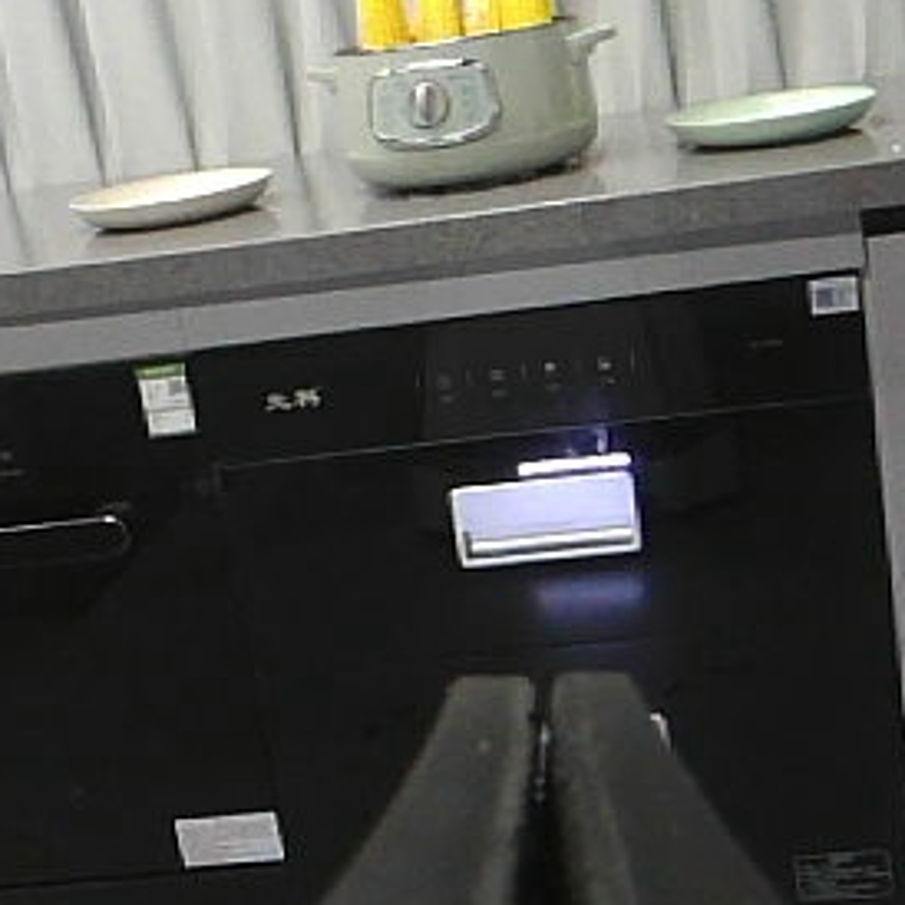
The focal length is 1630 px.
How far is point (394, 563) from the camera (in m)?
1.481
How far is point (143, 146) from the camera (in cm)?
204.3
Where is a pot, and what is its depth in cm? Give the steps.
Location: (490, 107)
Edges: (346, 126), (588, 89)
Apparent span = sqrt((588 - 346)**2 + (126 - 89)**2) = 245 px
True span ~ 22.7 cm
Distance = focal length * true span / apparent span = 1630 * 22.7 / 245 = 151.0 cm
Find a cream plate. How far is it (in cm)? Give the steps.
Location: (196, 193)
Edges: (78, 212), (264, 185)
Apparent span = sqrt((264 - 78)**2 + (212 - 185)**2) = 188 px
True span ~ 17.7 cm
Distance = focal length * true span / apparent span = 1630 * 17.7 / 188 = 153.5 cm
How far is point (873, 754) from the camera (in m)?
1.496
